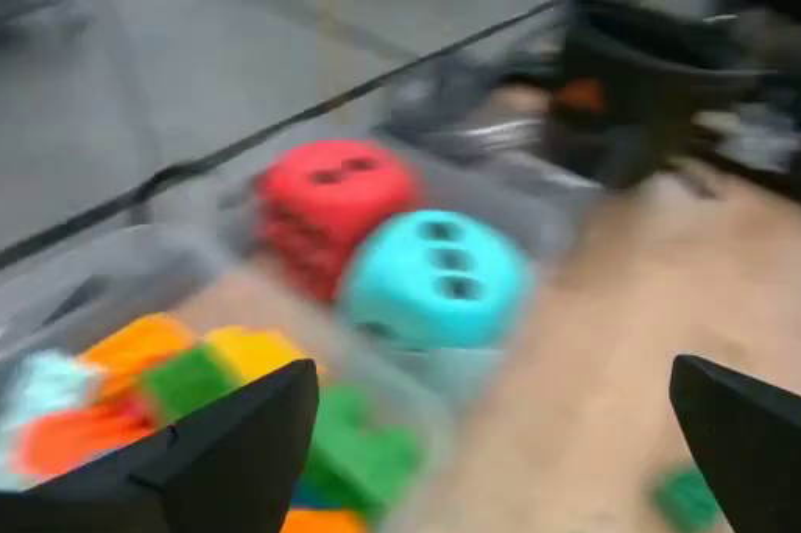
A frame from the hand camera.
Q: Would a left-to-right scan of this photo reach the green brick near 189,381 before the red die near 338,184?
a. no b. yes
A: b.
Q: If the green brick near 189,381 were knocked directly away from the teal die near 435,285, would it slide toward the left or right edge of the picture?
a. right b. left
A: b.
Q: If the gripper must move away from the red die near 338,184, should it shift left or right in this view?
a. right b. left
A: a.
